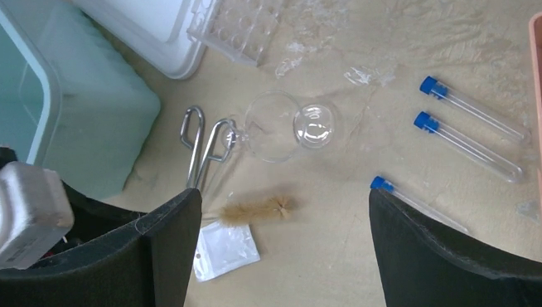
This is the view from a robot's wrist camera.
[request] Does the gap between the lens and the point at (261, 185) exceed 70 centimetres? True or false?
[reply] False.
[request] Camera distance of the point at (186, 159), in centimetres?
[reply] 44.3
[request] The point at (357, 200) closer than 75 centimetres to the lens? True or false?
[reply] True.
